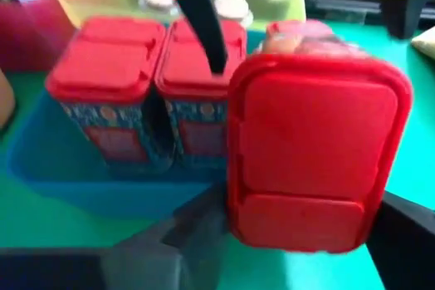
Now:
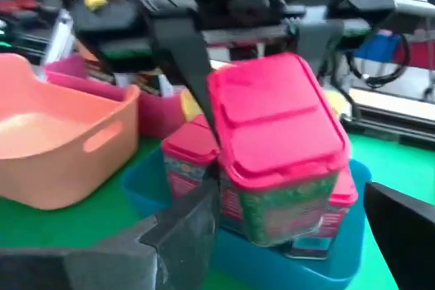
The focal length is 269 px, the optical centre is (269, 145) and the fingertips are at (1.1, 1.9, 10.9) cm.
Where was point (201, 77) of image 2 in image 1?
out of view
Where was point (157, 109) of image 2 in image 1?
[20, 27]
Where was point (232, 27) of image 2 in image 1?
out of view
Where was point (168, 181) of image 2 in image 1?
[90, 141]
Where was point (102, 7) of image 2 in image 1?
out of view
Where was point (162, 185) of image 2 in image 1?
[81, 150]
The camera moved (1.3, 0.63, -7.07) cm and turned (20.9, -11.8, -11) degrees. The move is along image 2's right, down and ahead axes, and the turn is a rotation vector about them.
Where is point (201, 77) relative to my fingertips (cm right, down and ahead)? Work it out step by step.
Match in image 1: out of view, so can't triangulate
Depth ≈ 14.9 cm
Right of the camera = (x - centre x) · depth / focal length = (201 - 269) · 14.9 / 269 = -3.8 cm
Down from the camera = (y - centre y) · depth / focal length = (77 - 145) · 14.9 / 269 = -3.8 cm
Offset = (right, down, depth) - fingertips = (-3.8, -3.8, 14.9) - (1.1, 1.9, 10.9) = (-4.9, -5.7, 4.0) cm
If I closed now, would that point be between the fingertips? no
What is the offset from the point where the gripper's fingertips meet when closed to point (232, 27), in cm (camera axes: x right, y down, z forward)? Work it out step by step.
Match in image 1: out of view, so can't triangulate
Depth ≈ 16.1 cm
Right of the camera = (x - centre x) · depth / focal length = (232 - 269) · 16.1 / 269 = -2.2 cm
Down from the camera = (y - centre y) · depth / focal length = (27 - 145) · 16.1 / 269 = -7.1 cm
Offset = (right, down, depth) - fingertips = (-2.2, -7.1, 16.1) - (1.1, 1.9, 10.9) = (-3.3, -9.0, 5.2) cm
If I closed now, would that point be between the fingertips? no
